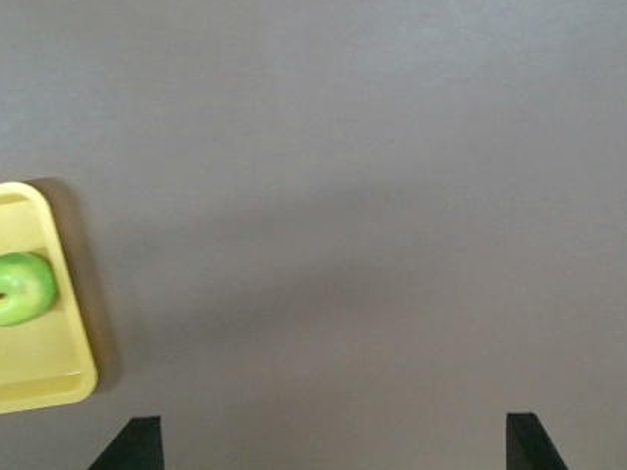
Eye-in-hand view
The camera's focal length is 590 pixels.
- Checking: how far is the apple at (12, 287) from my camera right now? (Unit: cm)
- 65.0 cm
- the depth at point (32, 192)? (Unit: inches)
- 26.0 in
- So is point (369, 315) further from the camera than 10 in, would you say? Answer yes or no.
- yes
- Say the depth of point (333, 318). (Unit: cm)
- 68.0 cm
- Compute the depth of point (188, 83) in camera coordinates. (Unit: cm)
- 63.9 cm
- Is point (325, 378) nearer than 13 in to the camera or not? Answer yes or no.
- no
